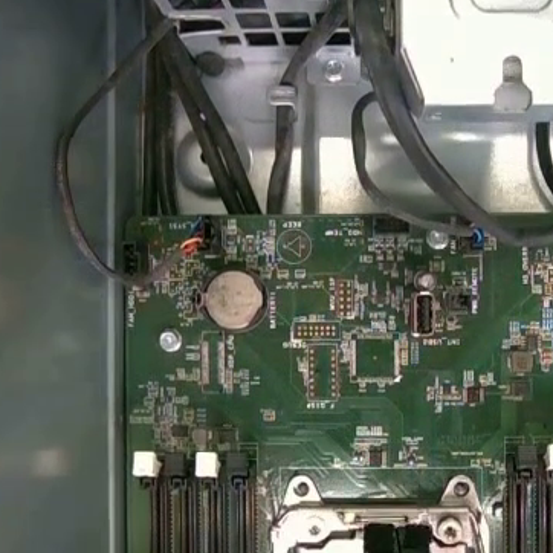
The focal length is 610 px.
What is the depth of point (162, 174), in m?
0.228
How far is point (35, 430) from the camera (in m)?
0.163
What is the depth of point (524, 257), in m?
0.213
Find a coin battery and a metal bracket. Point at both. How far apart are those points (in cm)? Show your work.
Coin battery: pixel (236, 297), depth ≈ 20.8 cm
Metal bracket: pixel (507, 19), depth ≈ 13.1 cm
Gap in the image plane ≈ 9.5 cm
Depth gap = 20.8 - 13.1 = 7.7 cm
Straight-line distance = √(gap in the image plane² + depth gap²) = √(9.5² + 7.7²) = 12.2 cm
